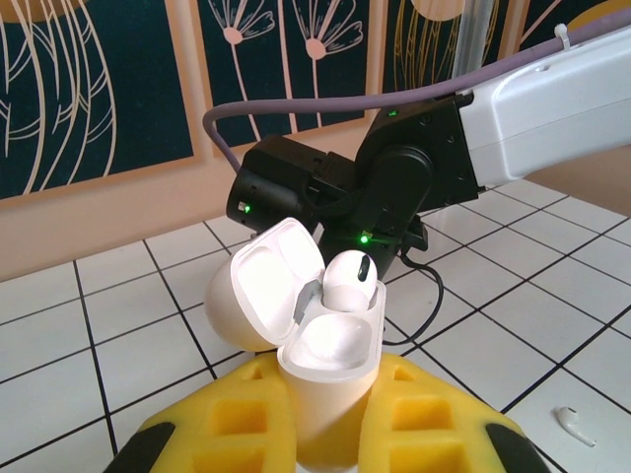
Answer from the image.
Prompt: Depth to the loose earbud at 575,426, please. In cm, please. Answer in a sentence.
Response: Along the camera's viewing axis, the loose earbud at 575,426 is 34.0 cm out.

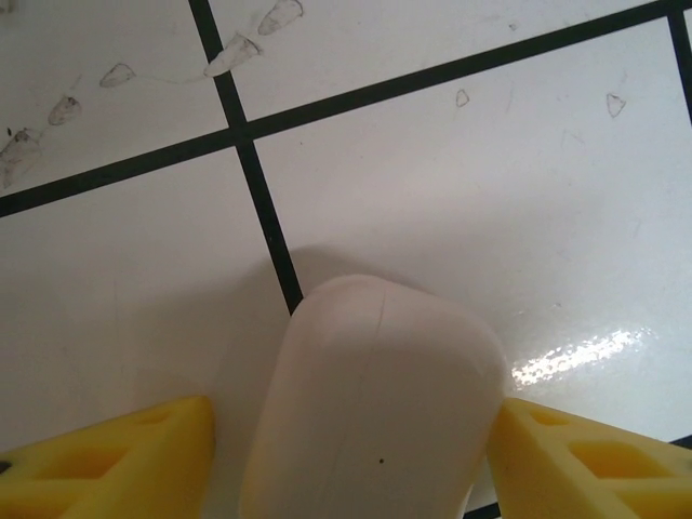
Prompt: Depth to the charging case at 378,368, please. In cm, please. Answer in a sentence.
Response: Along the camera's viewing axis, the charging case at 378,368 is 7.6 cm out.

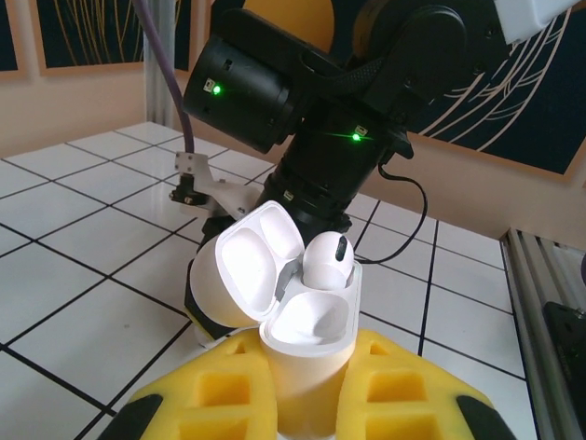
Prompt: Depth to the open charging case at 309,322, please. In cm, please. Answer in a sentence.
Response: Along the camera's viewing axis, the open charging case at 309,322 is 8.7 cm out.

